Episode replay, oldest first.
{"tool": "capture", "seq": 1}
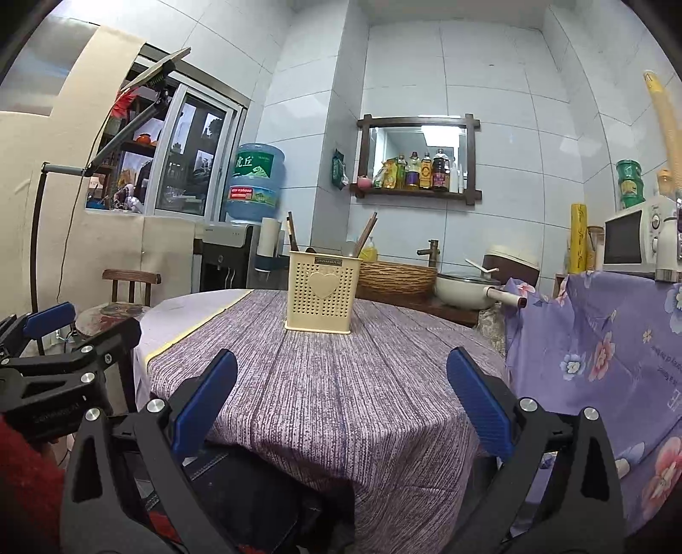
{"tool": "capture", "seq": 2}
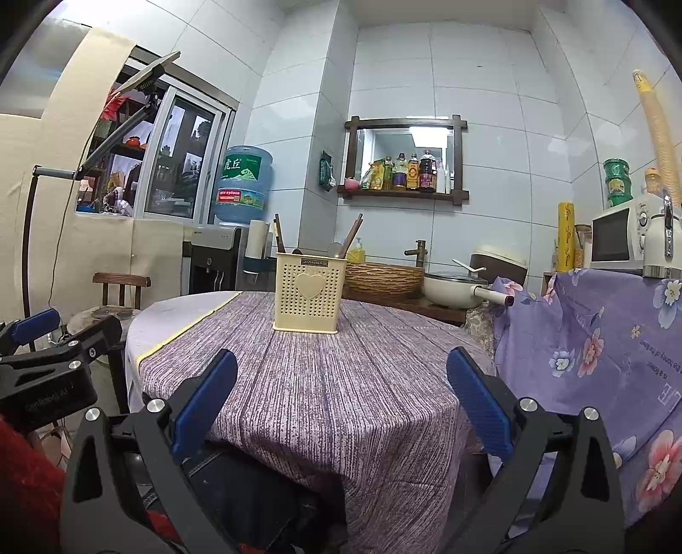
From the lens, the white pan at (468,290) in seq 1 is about 899 millimeters away.
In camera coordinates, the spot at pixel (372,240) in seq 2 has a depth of 1534 millimeters.
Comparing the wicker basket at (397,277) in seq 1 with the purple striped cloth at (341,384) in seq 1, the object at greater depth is the wicker basket.
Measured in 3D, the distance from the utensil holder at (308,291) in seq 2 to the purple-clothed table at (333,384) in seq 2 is 233 millimeters.
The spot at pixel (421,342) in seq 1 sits 514 millimeters from the camera.
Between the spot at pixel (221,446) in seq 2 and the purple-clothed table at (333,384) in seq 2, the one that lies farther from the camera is the purple-clothed table at (333,384) in seq 2.
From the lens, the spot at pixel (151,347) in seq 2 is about 306 millimeters away.
